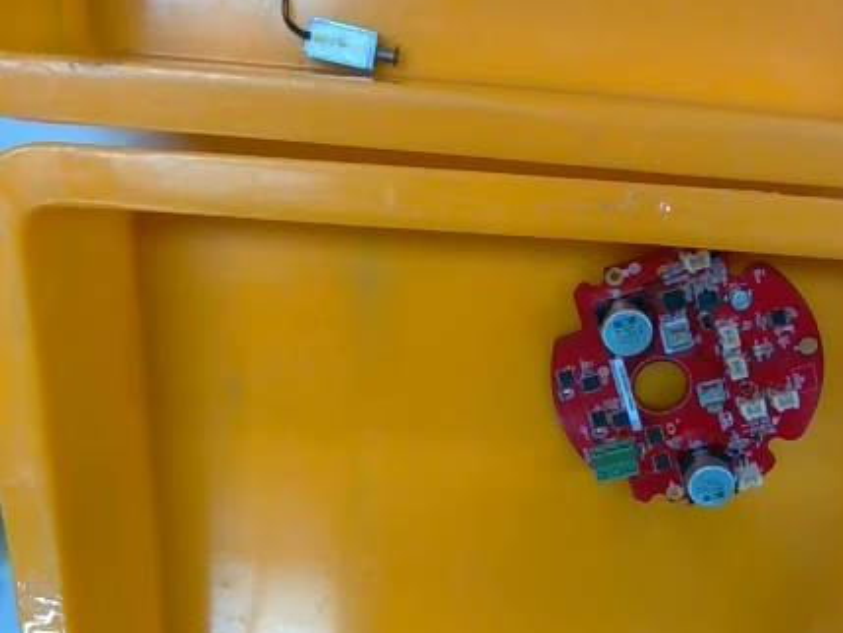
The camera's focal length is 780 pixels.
How far off is the circuit board located at (747, 360) from whoever took this picture?
Options: 26.1 cm | 6.3 cm | 12.8 cm
-> 26.1 cm
In the real world, how wide is the capacitor located at (623, 327)?
Options: 2.7 cm | 1.6 cm
-> 1.6 cm
